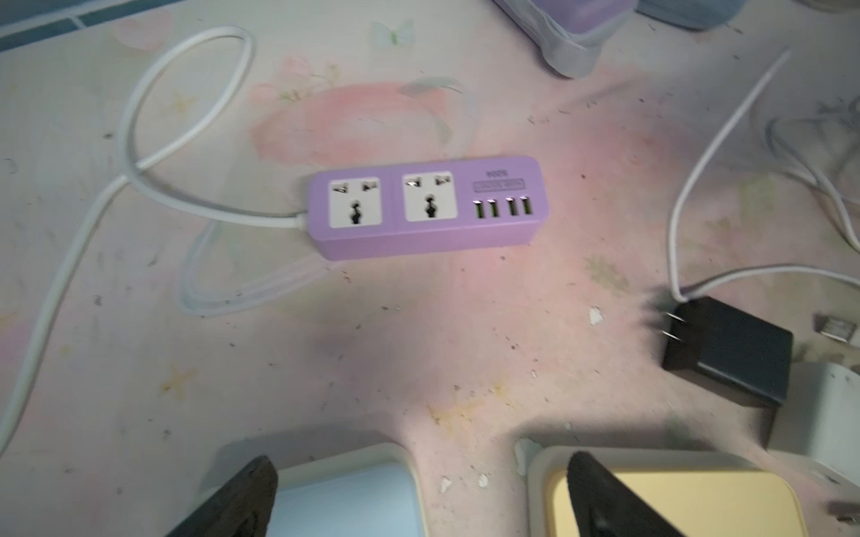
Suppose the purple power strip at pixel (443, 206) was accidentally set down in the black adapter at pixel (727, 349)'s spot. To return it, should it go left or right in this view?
left
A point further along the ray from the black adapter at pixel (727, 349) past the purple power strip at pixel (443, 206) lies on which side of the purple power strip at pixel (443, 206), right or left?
left
